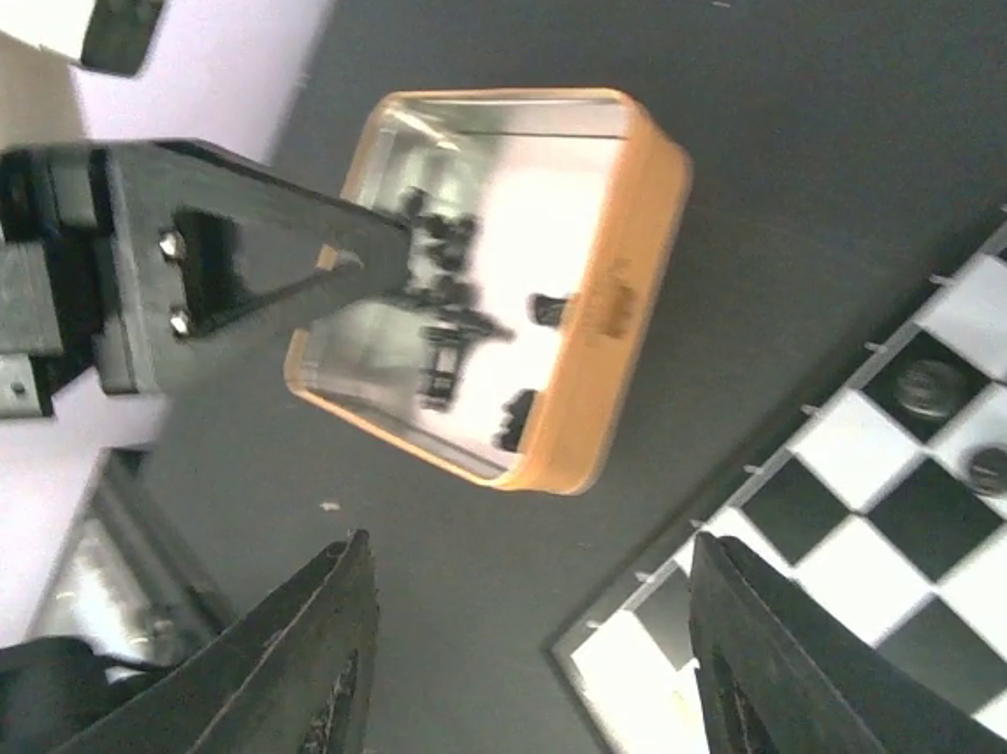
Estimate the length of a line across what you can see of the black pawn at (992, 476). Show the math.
Actual size ≈ 1.5 cm
Opposite edges: (992, 447), (992, 496)
Size in pixels = 496 - 447 = 49 px
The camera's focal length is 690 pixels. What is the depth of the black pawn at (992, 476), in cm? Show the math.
Distance = focal length × actual size / size in pixels = 690 × 1.5 / 49 = 21.1 cm
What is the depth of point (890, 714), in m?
0.053
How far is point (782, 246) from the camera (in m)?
0.293
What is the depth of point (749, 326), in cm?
29.4
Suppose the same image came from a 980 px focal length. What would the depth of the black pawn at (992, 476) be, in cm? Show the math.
Distance = focal length × actual size / size in pixels = 980 × 1.5 / 49 = 30.0 cm
